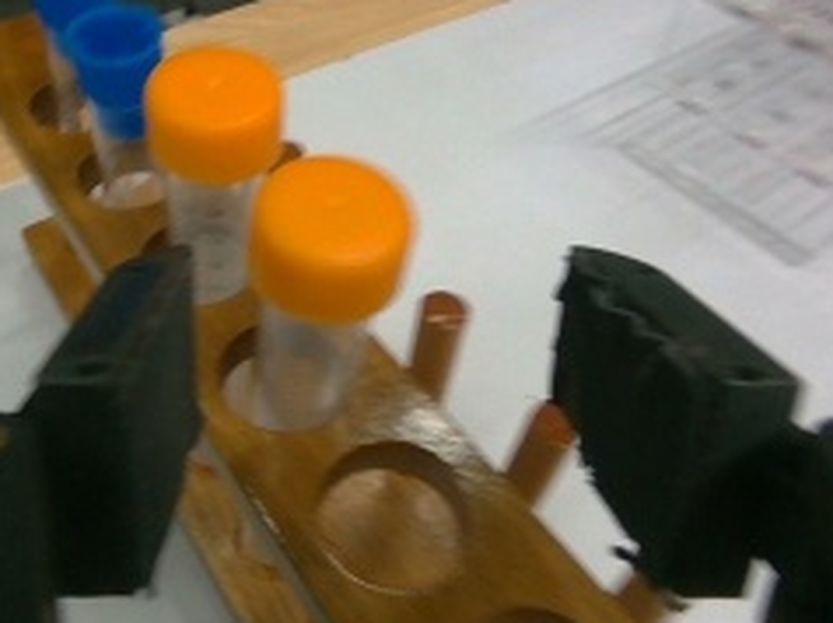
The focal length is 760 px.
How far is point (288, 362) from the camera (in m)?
0.108
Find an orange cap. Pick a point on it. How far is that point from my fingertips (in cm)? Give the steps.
Where the fingertips would meet: pixel (372, 331), depth ≈ 11.4 cm
Orange cap: pixel (330, 218), depth ≈ 9.5 cm
Forward = object depth - fingertip depth = 9.5 - 11.4 = -1.9 cm
Right of the fingertips ≈ -0.7 cm
Down from the fingertips ≈ -1.5 cm
Straight-line distance = √(forward² + right² + down²) = √((-1.9)² + (-0.7)² + (-1.5)²) = 2.5 cm
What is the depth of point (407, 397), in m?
0.126
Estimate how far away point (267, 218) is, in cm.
9.6
